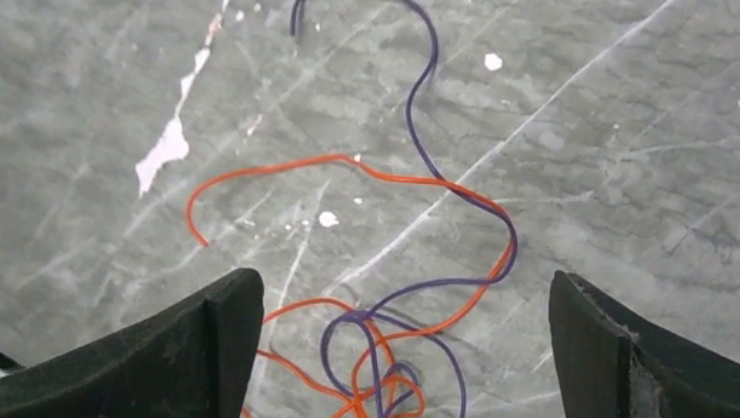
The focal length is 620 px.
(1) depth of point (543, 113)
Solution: 24.3 cm or so.
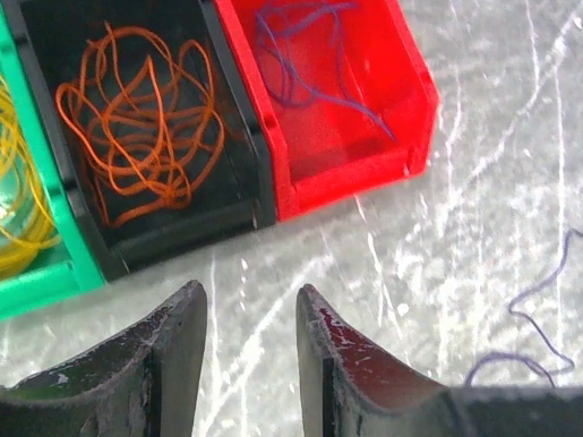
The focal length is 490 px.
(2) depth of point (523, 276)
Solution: 41.0 cm or so.
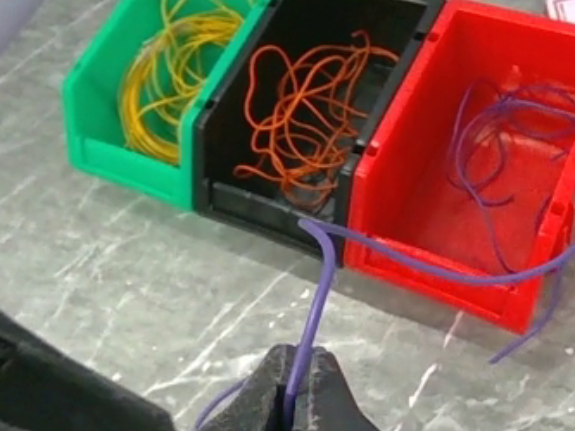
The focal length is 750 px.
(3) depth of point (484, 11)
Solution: 47.1 cm or so.
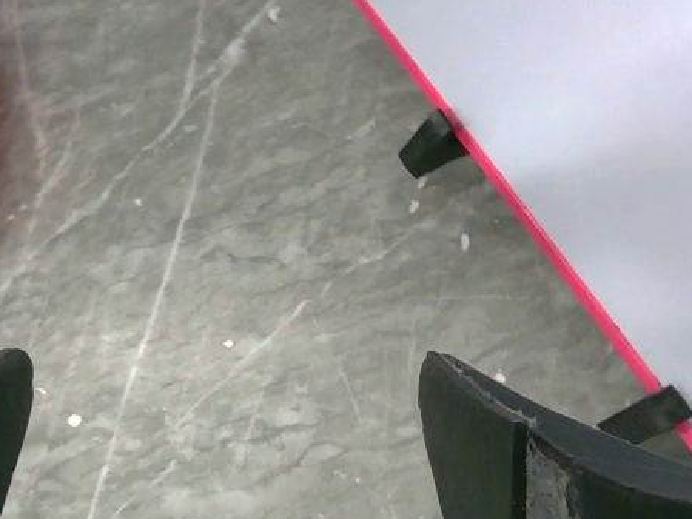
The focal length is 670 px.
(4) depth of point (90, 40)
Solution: 43.9 cm or so.
